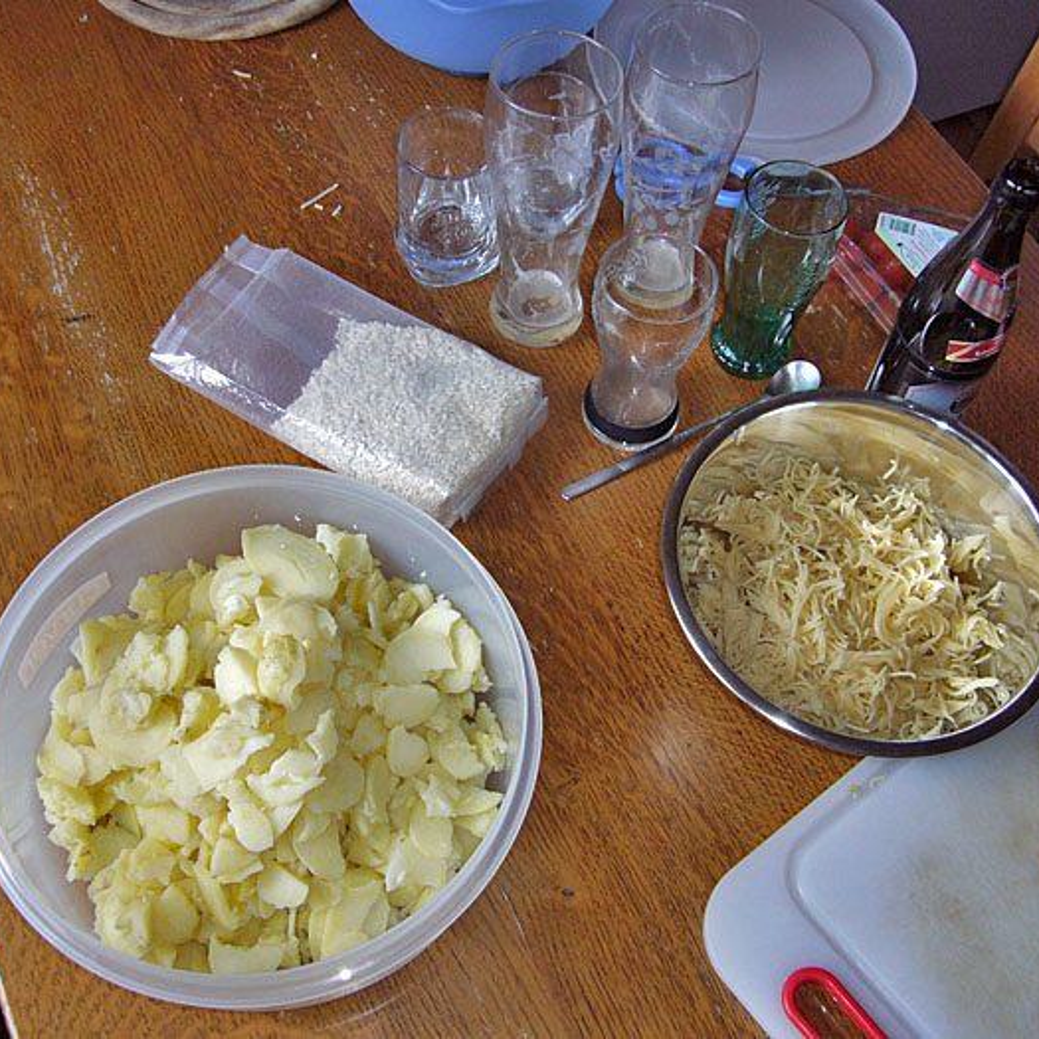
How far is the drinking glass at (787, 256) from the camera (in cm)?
82.6
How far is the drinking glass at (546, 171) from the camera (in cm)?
80.4
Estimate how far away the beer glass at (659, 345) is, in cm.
79.1
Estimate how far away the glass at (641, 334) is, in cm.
79.1
